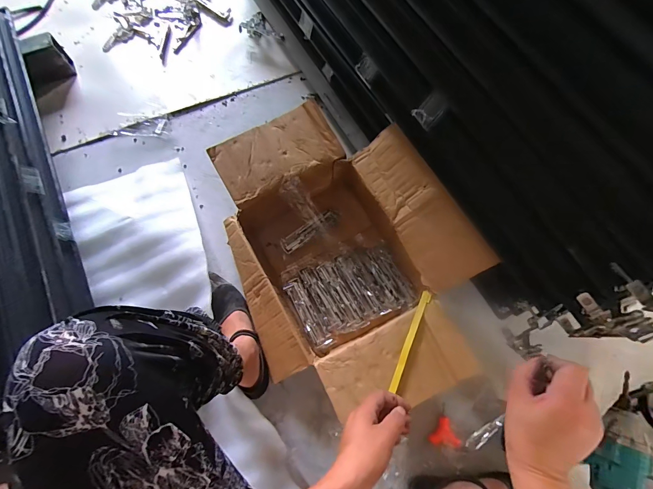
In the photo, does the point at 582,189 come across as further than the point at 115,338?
Yes

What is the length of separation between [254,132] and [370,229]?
0.356 metres

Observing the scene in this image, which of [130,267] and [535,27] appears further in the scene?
[130,267]

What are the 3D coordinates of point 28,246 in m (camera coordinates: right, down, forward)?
(-0.498, 0.003, 0.522)

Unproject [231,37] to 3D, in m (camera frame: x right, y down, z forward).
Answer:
(-0.299, -0.643, 0.997)

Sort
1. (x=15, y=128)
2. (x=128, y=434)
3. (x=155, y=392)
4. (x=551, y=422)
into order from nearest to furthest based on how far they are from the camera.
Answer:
(x=128, y=434)
(x=155, y=392)
(x=551, y=422)
(x=15, y=128)

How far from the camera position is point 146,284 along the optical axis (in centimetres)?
74.9

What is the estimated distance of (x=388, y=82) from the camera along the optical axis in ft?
1.963

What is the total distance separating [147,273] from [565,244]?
80.2cm

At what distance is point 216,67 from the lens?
3.167 ft

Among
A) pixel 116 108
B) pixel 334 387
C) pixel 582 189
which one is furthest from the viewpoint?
pixel 116 108

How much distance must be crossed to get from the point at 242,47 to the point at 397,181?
0.696 metres

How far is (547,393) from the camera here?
349mm

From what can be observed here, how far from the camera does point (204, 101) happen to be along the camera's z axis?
0.927 metres

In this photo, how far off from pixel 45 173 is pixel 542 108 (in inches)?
36.40

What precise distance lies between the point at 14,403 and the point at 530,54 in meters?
0.580

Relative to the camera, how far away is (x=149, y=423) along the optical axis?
0.271 meters

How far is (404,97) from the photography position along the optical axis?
573 mm

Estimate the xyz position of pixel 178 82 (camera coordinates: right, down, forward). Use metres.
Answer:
(-0.433, -0.471, 0.927)

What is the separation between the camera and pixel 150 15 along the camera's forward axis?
100.3 cm

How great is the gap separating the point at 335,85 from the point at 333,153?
266 mm

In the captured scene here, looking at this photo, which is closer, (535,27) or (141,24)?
(535,27)

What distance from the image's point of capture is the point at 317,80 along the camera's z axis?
895 millimetres
